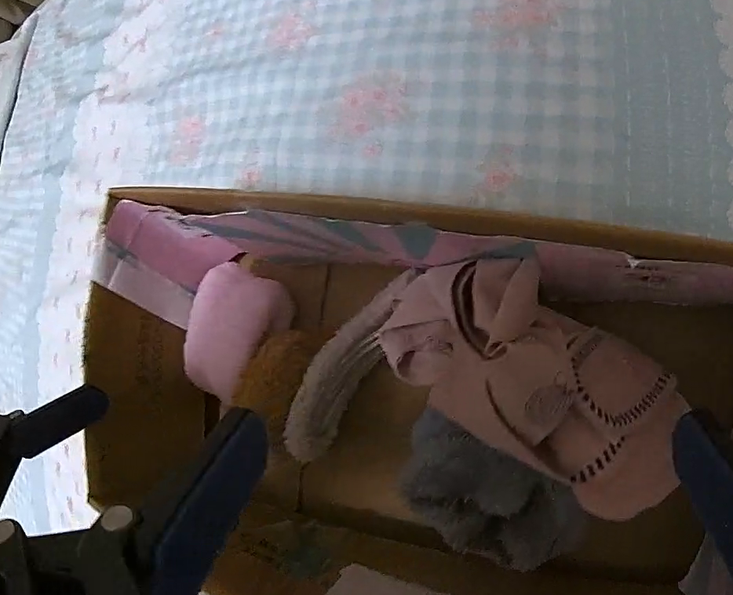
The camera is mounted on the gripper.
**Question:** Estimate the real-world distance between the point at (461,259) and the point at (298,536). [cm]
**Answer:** 16.4 cm.

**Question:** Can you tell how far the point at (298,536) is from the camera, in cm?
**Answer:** 22.6 cm.

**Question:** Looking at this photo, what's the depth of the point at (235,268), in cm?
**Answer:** 26.4 cm.

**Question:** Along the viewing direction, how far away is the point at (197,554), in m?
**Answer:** 0.079 m.

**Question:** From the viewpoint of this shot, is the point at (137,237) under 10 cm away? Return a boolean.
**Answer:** False

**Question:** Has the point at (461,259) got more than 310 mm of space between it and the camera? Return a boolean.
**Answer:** False

